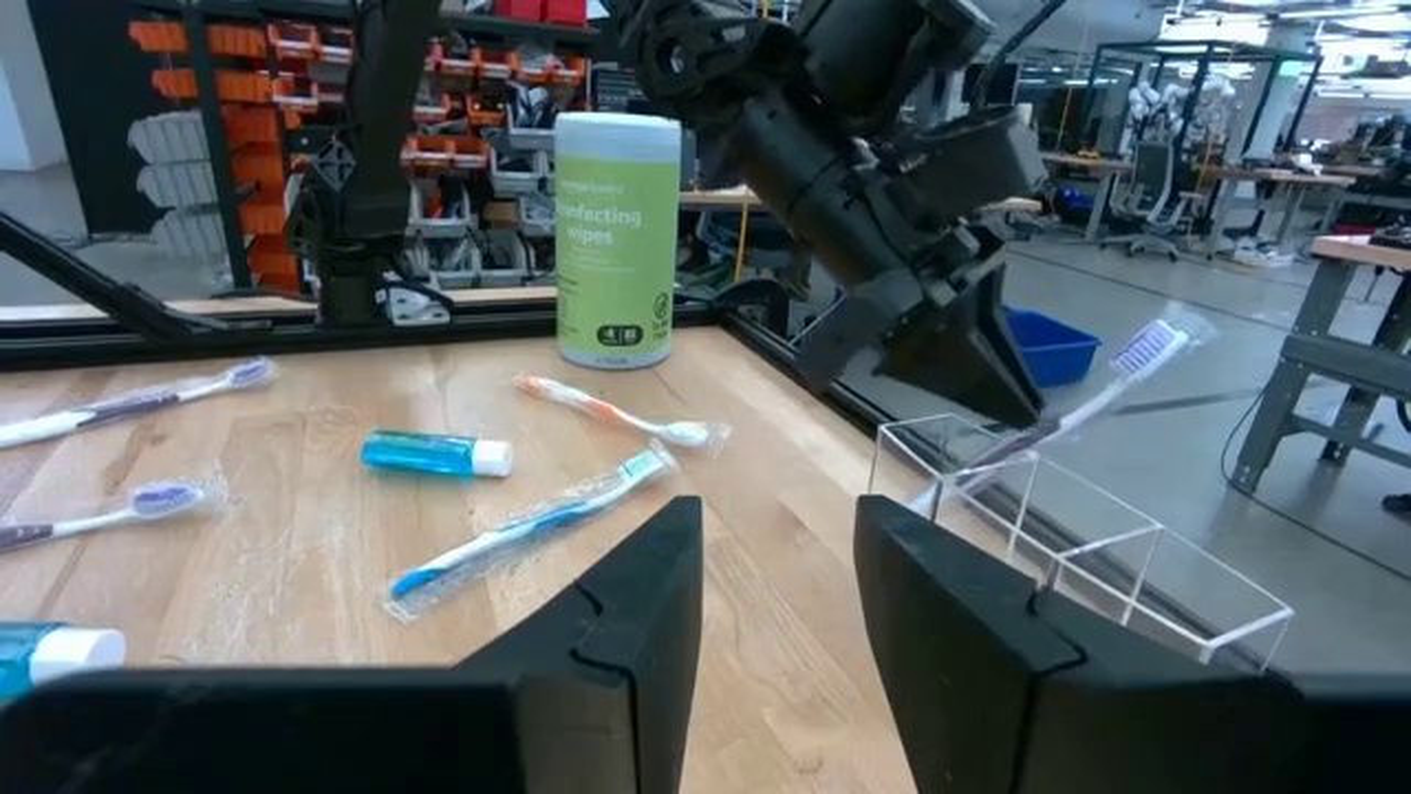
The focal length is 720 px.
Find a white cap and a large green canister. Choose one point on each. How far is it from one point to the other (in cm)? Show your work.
White cap: at (76, 649), depth ≈ 28.3 cm
Large green canister: at (614, 146), depth ≈ 56.9 cm
Gap across the image ≈ 34.9 cm
Depth gap = 56.9 − 28.3 = 28.6 cm
Straight-line distance = √(gap across the image² + depth gap²) = √(34.9² + 28.6²) = 45.1 cm
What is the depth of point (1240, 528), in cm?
211.8
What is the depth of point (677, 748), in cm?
8.3
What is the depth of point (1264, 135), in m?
5.247
